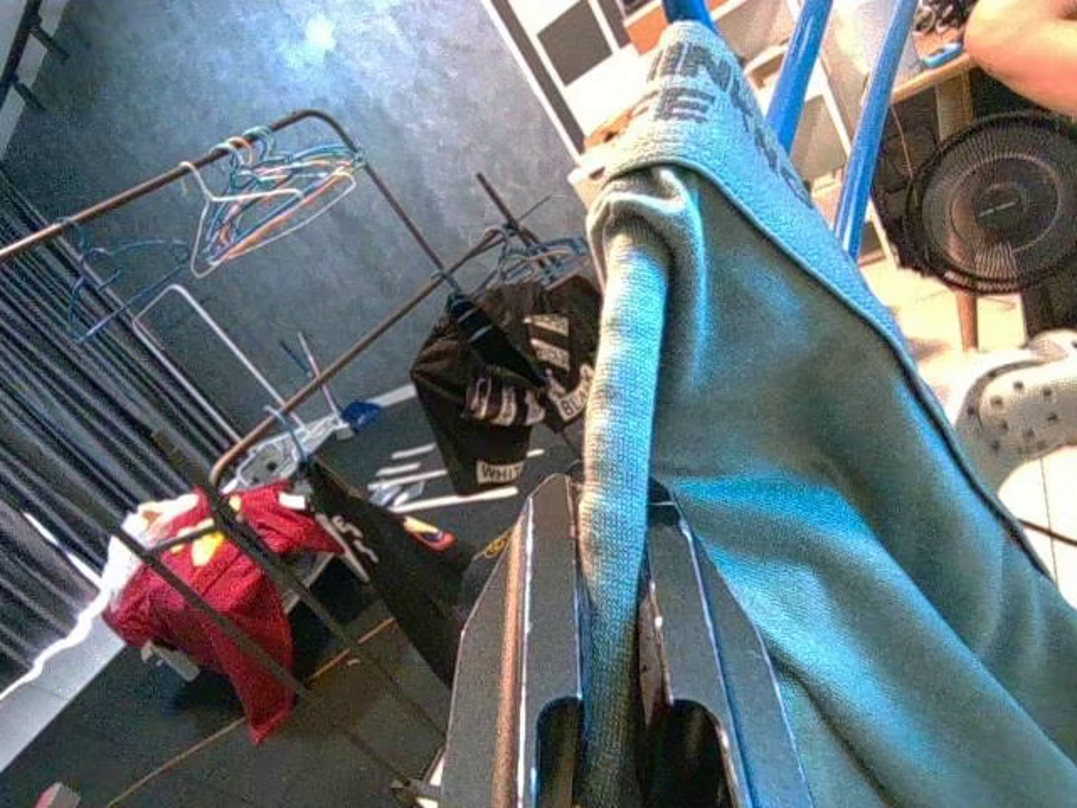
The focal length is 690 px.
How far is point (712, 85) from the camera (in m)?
0.104
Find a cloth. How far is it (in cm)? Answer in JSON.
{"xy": [758, 382], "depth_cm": 11.2}
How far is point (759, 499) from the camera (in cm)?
11.7
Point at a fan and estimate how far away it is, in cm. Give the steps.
Location: (993, 201)
Opposite edges: (991, 116), (991, 292)
Size in pixels = 292 − 116 = 176 px
Physical size ≈ 24.9 cm
Depth = focal length × physical size / size in pixels = 690 × 24.9 / 176 = 97.6 cm
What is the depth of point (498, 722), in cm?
6.4
